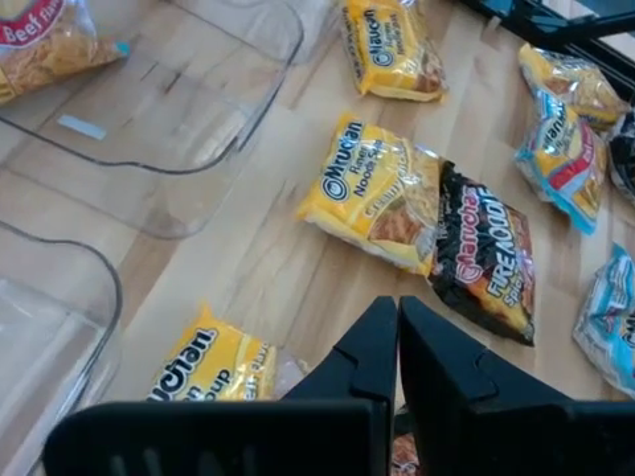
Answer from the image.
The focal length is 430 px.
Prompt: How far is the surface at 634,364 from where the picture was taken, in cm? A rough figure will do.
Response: 33

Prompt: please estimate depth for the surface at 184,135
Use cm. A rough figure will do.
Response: 36

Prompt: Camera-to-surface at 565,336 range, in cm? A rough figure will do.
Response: 38

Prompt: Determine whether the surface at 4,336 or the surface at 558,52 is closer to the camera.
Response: surface at 4,336

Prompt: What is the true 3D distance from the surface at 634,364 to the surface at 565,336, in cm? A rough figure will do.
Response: 6

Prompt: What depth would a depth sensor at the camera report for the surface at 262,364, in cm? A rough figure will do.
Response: 27

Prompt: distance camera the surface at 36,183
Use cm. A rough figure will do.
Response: 31

